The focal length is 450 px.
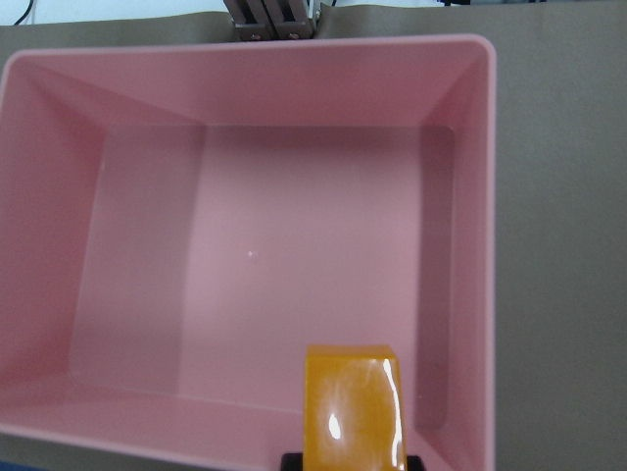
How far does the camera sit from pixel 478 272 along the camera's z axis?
0.805 ft

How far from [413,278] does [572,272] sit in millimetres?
108

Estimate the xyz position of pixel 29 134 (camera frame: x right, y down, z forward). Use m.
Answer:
(-0.208, -0.072, 0.330)

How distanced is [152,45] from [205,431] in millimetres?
335

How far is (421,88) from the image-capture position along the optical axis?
30.3 cm

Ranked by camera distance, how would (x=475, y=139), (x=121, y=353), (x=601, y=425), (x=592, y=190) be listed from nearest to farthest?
(x=475, y=139)
(x=601, y=425)
(x=592, y=190)
(x=121, y=353)

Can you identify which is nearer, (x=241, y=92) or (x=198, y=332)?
(x=241, y=92)

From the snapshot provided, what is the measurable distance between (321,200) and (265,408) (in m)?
0.162

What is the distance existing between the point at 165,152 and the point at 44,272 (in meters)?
0.134

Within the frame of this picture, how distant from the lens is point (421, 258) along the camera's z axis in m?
0.334

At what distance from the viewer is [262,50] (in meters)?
0.278

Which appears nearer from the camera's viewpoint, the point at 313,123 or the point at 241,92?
the point at 241,92

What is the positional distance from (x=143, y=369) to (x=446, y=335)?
9.20 inches

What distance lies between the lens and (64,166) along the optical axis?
1.190 ft

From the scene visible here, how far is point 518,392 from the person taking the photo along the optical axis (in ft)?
1.006

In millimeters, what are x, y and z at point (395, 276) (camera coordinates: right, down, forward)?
(60, 31, 335)

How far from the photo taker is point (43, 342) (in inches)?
13.71

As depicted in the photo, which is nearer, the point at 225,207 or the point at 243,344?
the point at 243,344

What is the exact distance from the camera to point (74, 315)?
378mm

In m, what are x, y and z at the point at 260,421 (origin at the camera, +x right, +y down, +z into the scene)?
(-0.037, 0.126, 0.306)

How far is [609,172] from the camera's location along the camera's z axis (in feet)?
1.054

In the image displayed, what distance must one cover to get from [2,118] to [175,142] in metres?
0.125

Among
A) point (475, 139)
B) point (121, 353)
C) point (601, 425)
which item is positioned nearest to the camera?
point (475, 139)
